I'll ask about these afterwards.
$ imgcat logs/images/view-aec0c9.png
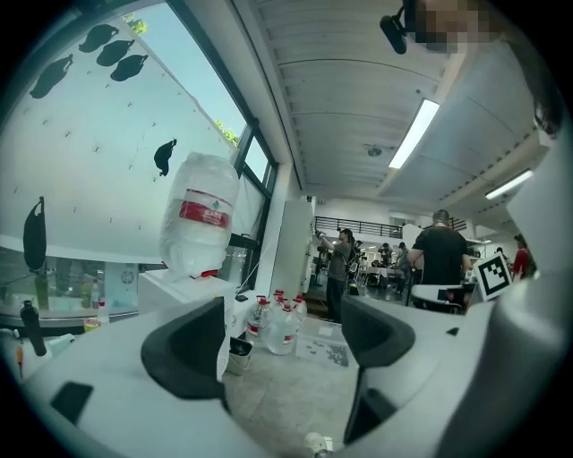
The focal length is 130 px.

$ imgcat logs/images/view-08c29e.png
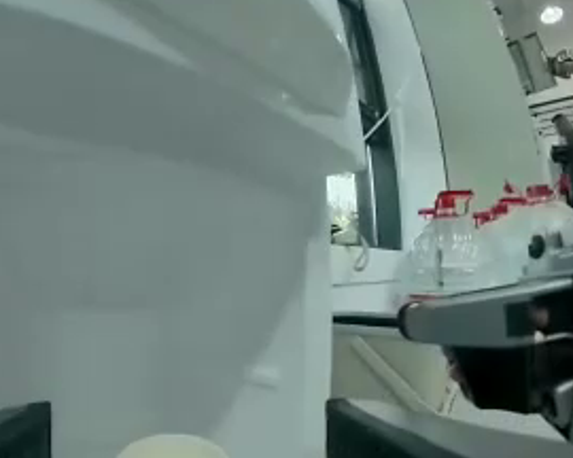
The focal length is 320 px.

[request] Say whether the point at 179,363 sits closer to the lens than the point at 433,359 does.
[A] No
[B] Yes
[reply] B
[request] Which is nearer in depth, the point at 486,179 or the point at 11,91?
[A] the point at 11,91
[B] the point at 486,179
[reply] A
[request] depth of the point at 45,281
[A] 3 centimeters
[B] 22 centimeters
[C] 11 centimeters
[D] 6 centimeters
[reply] B
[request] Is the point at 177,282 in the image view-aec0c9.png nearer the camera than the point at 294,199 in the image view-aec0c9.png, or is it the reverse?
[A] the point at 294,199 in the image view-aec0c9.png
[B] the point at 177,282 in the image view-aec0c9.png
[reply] B
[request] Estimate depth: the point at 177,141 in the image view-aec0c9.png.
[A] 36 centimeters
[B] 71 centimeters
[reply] B
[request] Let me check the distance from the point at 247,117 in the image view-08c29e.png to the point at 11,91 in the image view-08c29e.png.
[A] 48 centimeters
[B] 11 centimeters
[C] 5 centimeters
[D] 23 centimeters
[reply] B
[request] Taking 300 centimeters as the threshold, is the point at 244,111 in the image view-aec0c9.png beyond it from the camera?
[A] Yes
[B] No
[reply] B
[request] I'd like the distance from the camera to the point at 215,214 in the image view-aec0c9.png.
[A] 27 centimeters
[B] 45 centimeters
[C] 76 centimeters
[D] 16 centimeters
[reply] B
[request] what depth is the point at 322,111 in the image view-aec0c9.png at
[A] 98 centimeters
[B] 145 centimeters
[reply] B
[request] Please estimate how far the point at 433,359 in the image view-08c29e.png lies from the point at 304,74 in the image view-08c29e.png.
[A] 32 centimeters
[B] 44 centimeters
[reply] B
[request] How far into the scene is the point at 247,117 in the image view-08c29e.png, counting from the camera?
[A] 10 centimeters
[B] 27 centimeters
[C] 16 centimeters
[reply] C
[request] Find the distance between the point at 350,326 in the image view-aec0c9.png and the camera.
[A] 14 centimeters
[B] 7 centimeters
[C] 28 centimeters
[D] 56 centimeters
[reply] B
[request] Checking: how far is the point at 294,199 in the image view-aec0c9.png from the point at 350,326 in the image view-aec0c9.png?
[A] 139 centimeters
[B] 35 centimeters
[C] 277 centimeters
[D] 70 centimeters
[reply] C
